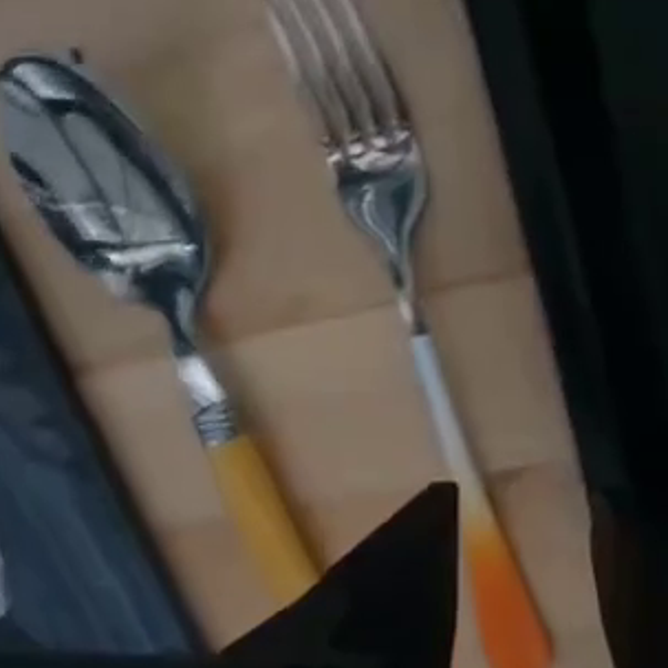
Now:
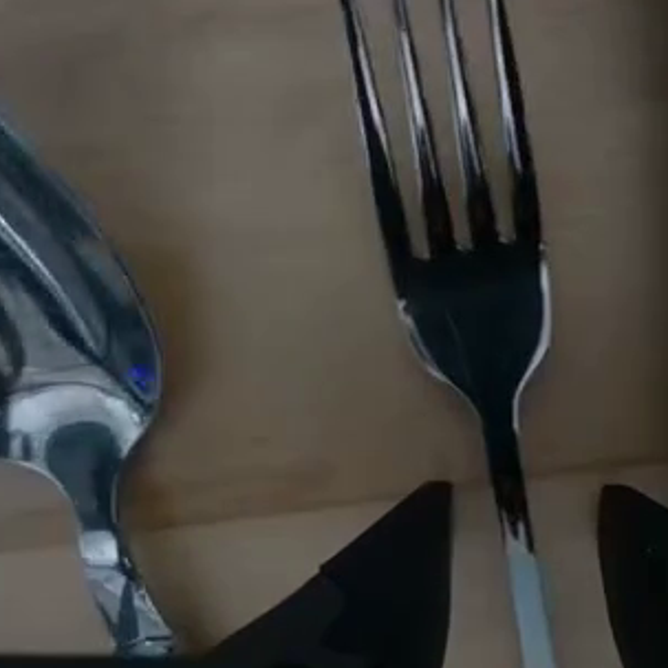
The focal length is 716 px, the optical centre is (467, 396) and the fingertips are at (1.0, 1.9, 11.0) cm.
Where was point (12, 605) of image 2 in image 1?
[145, 400]
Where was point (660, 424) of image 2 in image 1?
[498, 250]
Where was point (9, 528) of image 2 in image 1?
[141, 349]
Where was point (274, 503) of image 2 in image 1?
[284, 322]
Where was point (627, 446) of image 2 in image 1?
[479, 265]
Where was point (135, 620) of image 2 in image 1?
[210, 408]
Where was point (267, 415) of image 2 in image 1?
[274, 264]
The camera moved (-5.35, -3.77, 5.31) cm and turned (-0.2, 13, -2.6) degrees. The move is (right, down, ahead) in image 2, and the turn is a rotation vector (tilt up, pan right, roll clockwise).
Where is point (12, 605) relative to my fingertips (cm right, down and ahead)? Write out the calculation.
Match in image 1: (145, 400)
Lens distortion: small
Without the rotation = (145, 400) rotated by (0.2, -13, 2.6) degrees = (-76, 377)
Disparity in y = 377 - 605 = -228 px
Pixels from centre = 377 - 396 = -19 px
Depth = (focal length · move down - pixels from centre · move ahead) / disparity = (716 · (-3.77) - (-19) · 5.31) / (-228) = (-2699.32 - (-100.89)) / (-228) = -2598.43 / (-228) = 11.4 cm
Right of the camera = (x - centre x) · depth / focal length = (12 - 467) · 11.4 / 716 = -7.2 cm
Down from the camera = (y - centre y) · depth / focal length = (605 - 396) · 11.4 / 716 = 3.3 cm
Offset = (right, down, depth) - fingertips = (-7.2, 3.3, 11.4) - (1.0, 1.9, 11.0) = (-8.2, 1.4, 0.4) cm
Between the fingers? no
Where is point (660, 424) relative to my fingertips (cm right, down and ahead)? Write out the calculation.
Match in image 1: (498, 250)
Lens distortion: small
Without the rotation = (498, 250) rotated by (0.2, -13, 2.6) degrees = (341, 243)
Disparity in x = 341 - 660 = -319 px
Pixels from centre = 341 - 467 = -126 px
Depth = (focal length · move right - pixels from centre · move ahead) / disparity = (716 · (-5.35) - (-126) · 5.31) / (-319) = (-3830.6 - (-669.06)) / (-319) = -3161.54 / (-319) = 9.9 cm
Right of the camera = (x - centre x) · depth / focal length = (660 - 467) · 9.9 / 716 = 2.7 cm
Down from the camera = (y - centre y) · depth / focal length = (424 - 396) · 9.9 / 716 = 0.4 cm
Offset = (right, down, depth) - fingertips = (2.7, 0.4, 9.9) - (1.0, 1.9, 11.0) = (1.7, -1.5, -1.1) cm
Between the fingers? maybe
